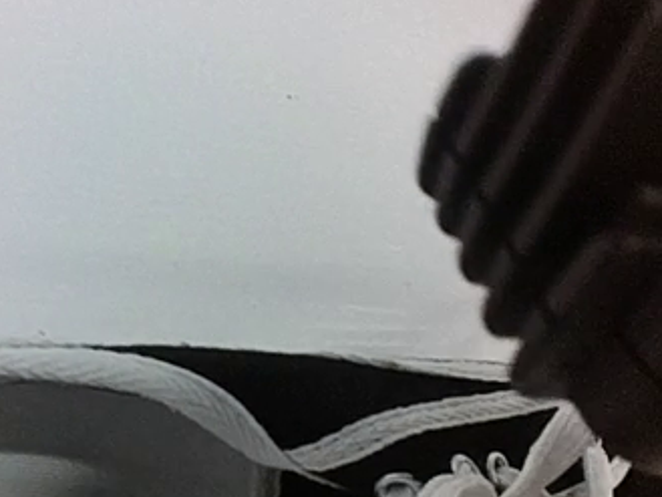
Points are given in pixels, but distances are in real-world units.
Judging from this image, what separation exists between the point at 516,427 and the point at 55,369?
0.09m

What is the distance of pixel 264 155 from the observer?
0.764 feet

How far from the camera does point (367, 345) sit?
0.20 meters

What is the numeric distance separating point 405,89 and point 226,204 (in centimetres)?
9.0

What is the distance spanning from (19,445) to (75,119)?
0.423ft

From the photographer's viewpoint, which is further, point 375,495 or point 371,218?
point 371,218

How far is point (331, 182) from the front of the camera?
0.23m

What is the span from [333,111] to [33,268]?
0.12 metres

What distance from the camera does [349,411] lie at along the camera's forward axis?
0.405 ft

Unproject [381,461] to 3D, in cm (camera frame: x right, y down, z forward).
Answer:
(1.0, 3.8, 11.9)

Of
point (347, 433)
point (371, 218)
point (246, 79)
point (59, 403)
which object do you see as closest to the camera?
point (347, 433)

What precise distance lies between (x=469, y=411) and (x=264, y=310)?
85mm

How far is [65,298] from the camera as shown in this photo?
192 millimetres

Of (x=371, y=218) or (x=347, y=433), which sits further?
(x=371, y=218)

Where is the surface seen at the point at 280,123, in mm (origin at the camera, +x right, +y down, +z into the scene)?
(-17, -44, 242)

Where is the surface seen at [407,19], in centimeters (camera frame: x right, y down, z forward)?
(3.5, -9.9, 28.6)

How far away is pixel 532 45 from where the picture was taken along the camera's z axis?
44mm

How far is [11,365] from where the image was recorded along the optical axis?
0.10m

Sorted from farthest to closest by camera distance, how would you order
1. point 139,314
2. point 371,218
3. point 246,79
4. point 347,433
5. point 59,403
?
1. point 246,79
2. point 371,218
3. point 139,314
4. point 59,403
5. point 347,433

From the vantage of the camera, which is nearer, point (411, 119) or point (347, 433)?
point (347, 433)

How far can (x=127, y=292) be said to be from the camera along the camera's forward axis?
0.20 metres

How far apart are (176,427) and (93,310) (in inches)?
2.50

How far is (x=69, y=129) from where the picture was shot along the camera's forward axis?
0.22 meters
